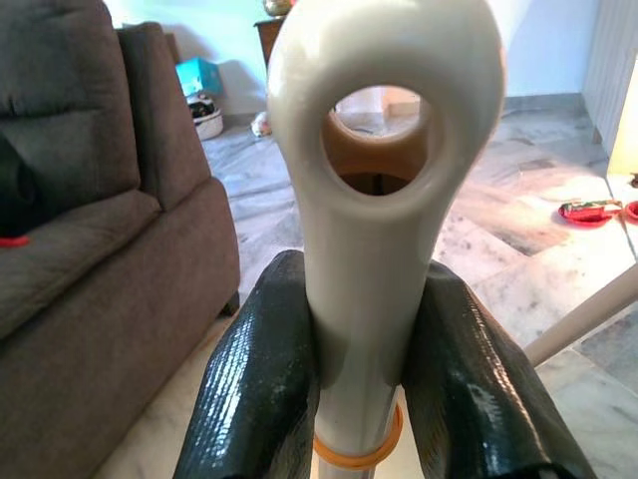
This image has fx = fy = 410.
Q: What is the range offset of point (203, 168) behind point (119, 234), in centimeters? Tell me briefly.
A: 22.2 cm behind.
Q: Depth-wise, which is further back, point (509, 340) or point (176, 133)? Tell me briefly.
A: point (176, 133)
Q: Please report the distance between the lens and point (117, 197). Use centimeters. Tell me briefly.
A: Around 84.5 cm.
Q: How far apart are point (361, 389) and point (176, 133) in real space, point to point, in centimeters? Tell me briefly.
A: Estimated: 95.8 cm.
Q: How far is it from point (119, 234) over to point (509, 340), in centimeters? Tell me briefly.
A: It's about 86.0 cm.
